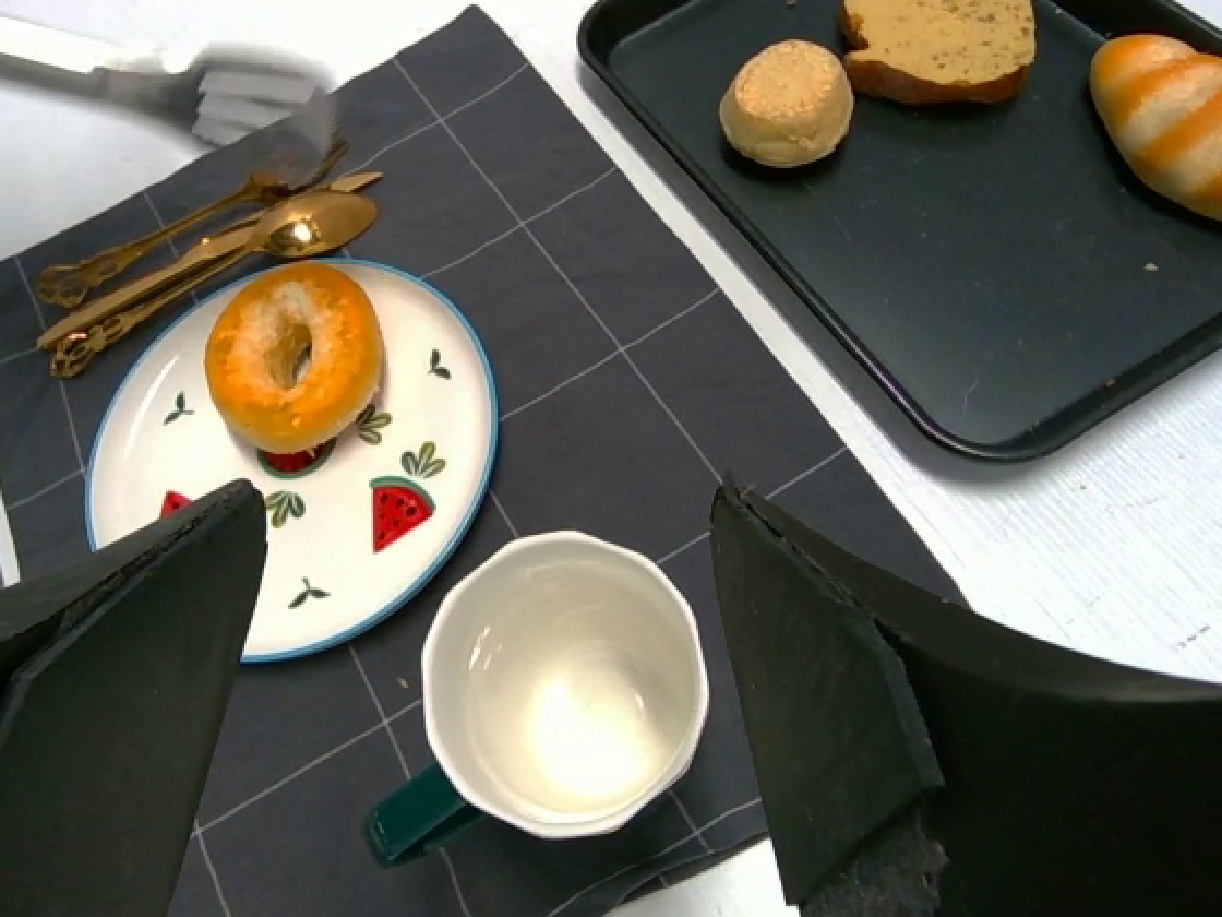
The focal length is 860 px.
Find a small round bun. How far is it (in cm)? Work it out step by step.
Pixel: (788, 105)
Edges: (722, 126), (850, 83)
Size in pixels = √((850 - 722)² + (126 - 83)²) = 135 px
Actual size ≈ 6.4 cm
Depth = focal length · actual size / size in pixels = 860 · 6.4 / 135 = 40.8 cm
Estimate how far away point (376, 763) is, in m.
0.347
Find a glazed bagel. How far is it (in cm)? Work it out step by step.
Pixel: (293, 356)
Edges: (212, 400), (376, 318)
Size in pixels = √((376 - 212)² + (400 - 318)²) = 183 px
Actual size ≈ 8.5 cm
Depth = focal length · actual size / size in pixels = 860 · 8.5 / 183 = 39.9 cm
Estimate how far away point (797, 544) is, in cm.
11.1
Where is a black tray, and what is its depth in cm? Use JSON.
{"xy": [983, 252], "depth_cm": 39.7}
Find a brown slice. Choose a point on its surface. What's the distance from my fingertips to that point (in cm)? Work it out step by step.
Where the fingertips would meet: pixel (488, 503), depth ≈ 14.9 cm
Brown slice: pixel (939, 12), depth ≈ 43.6 cm
Forward = object depth - fingertip depth = 43.6 - 14.9 = 28.7 cm
Right of the fingertips ≈ 22.0 cm
Down from the fingertips ≈ -22.1 cm
Distance = √(forward² + right² + down²) = √(28.7² + 22.0² + (-22.1)²) = 42.4 cm
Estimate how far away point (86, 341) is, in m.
0.478
